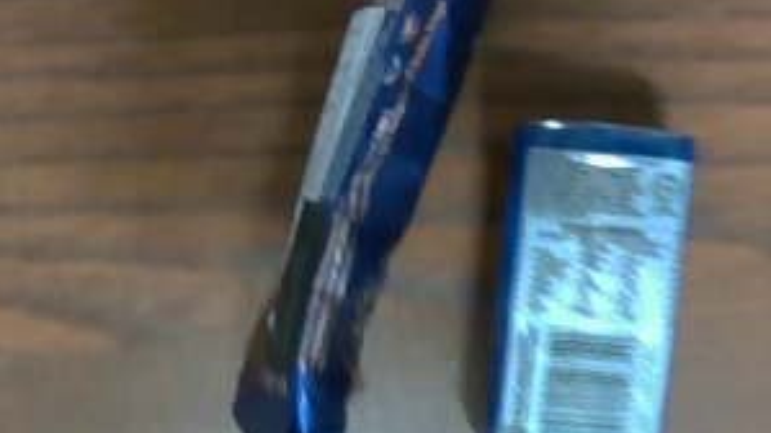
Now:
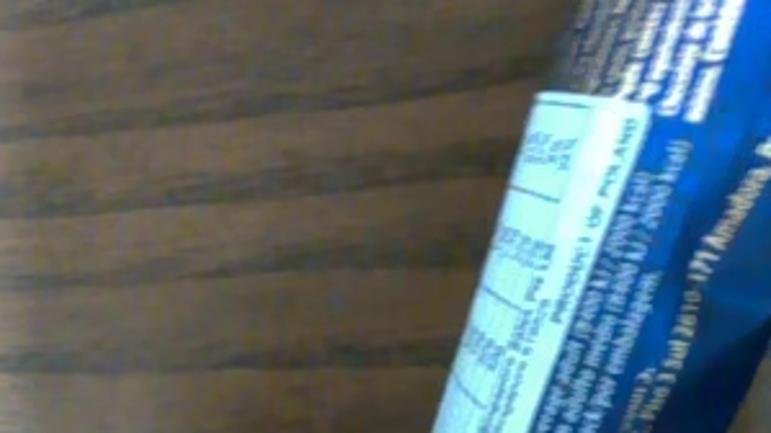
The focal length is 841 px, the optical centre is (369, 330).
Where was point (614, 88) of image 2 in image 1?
[380, 7]
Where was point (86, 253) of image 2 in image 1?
[145, 100]
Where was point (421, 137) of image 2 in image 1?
[312, 48]
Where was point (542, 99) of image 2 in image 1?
[358, 17]
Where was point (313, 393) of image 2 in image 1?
[257, 171]
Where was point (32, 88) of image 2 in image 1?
[124, 18]
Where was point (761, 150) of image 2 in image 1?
[430, 29]
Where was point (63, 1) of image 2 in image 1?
out of view
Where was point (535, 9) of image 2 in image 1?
out of view
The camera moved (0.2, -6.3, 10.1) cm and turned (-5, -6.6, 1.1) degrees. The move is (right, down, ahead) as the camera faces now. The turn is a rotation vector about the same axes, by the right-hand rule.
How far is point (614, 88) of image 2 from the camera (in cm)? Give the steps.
Match in image 1: (380, 7)
Lens distortion: small
With the camera's turn undone = (380, 7) rotated by (5, 6.6, -1.1) degrees = (473, -85)
Disparity in y = -85 − 88 = -173 px
Pixels from centre = -85 − 330 = -415 px
Depth = (focal length × move down − pixels from centre × move ahead) / disparity = (841 × (-6.3) − (-415) × 10.1) / (-173) = (-5298.3 − (-4191.5)) / (-173) = -1106.8 / (-173) = 6.4 cm
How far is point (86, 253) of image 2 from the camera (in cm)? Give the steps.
Match in image 1: (145, 100)
Lens distortion: small
With the camera's turn undone = (145, 100) rotated by (5, 6.6, -1.1) degrees = (236, 29)
Disparity in y = 29 − 253 = -224 px
Pixels from centre = 29 − 330 = -301 px
Depth = (focal length × move down − pixels from centre × move ahead) / disparity = (841 × (-6.3) − (-301) × 10.1) / (-224) = (-5298.3 − (-3040.1)) / (-224) = -2258.2 / (-224) = 10.1 cm
